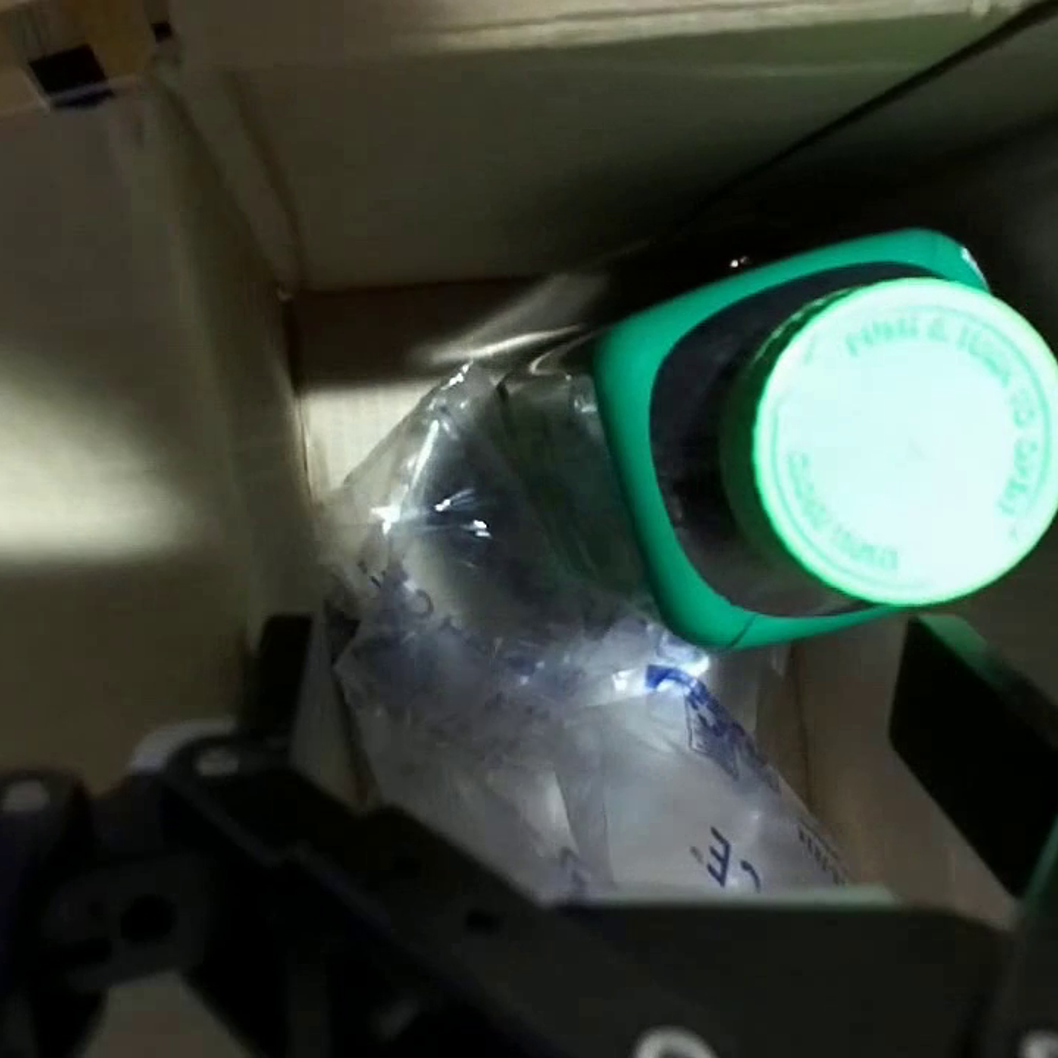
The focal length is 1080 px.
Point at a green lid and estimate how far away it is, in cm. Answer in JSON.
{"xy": [902, 394], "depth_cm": 16.9}
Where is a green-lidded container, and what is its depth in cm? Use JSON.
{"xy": [832, 394], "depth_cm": 16.9}
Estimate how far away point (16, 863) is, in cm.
9.7
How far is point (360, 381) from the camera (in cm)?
32.5
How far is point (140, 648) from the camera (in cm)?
15.1
